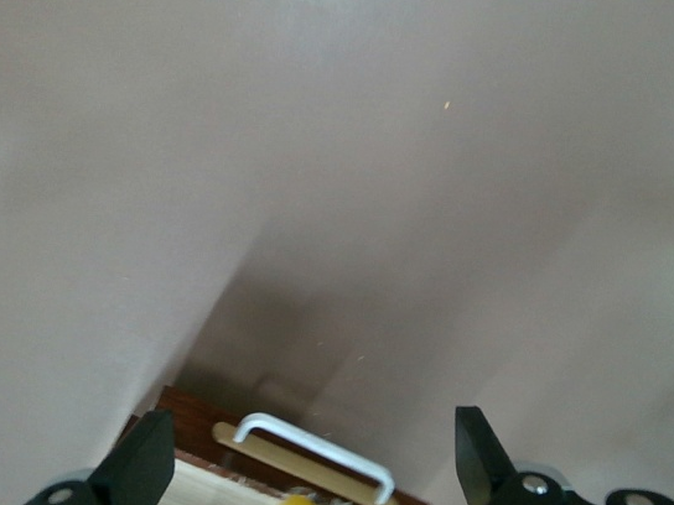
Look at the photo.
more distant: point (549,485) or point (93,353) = point (93,353)
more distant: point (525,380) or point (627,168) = point (525,380)
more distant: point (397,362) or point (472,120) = point (397,362)
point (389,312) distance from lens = 0.586 meters
